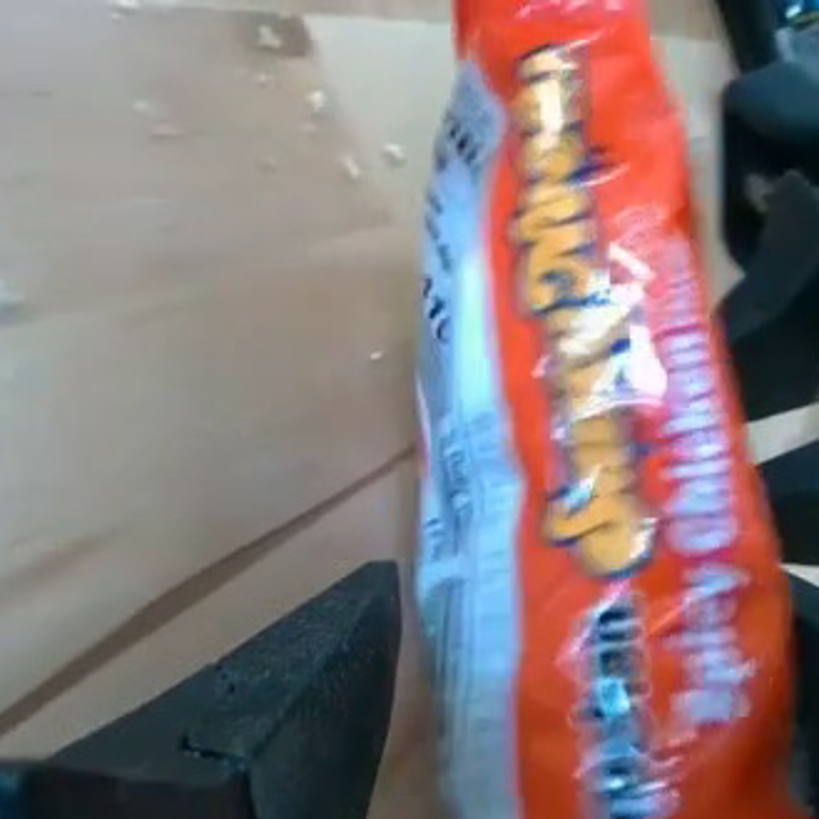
Vertically, in the gripper's view, how far is the packet seen at (x=603, y=474) from the jaws' center line? Give it in mm. Positive means up. Answer: +24
How far do the fingertips need to slide left or right to match up with the packet seen at (x=603, y=474)? Give it in mm. Use signs: + is left. Answer: -1
